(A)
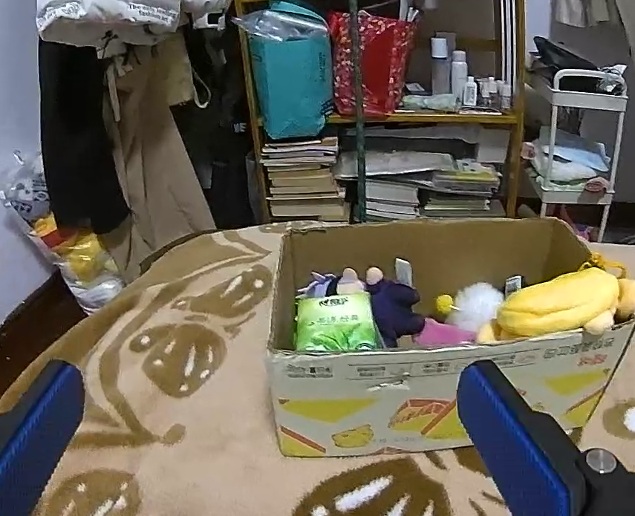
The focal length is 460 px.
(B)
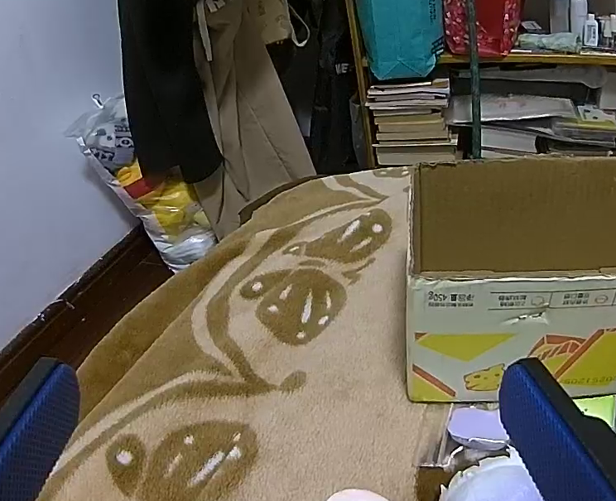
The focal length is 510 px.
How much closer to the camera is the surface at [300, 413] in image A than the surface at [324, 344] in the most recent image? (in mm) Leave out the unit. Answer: 131
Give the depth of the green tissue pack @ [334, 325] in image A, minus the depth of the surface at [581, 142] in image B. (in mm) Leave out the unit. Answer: -779
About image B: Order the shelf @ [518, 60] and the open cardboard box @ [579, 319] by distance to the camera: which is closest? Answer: open cardboard box
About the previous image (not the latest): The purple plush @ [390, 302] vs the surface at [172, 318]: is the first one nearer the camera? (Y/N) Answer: Y
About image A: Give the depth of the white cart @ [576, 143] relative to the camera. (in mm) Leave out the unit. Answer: 1018
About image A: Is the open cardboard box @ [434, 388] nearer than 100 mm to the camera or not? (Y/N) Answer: N
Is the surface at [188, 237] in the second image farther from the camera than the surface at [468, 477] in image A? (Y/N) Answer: Y
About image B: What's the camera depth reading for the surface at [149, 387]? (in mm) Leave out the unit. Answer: 409
